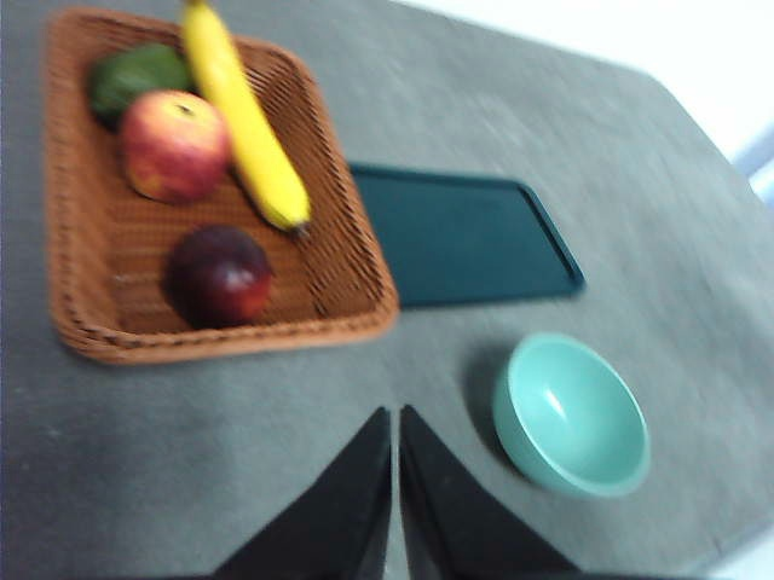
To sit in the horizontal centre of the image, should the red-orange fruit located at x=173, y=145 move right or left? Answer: right
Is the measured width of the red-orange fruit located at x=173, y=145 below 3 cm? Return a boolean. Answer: false
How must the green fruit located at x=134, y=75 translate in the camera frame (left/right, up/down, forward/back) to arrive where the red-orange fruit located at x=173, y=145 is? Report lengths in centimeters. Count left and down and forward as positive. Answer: -3.9, 5.7, -3.1
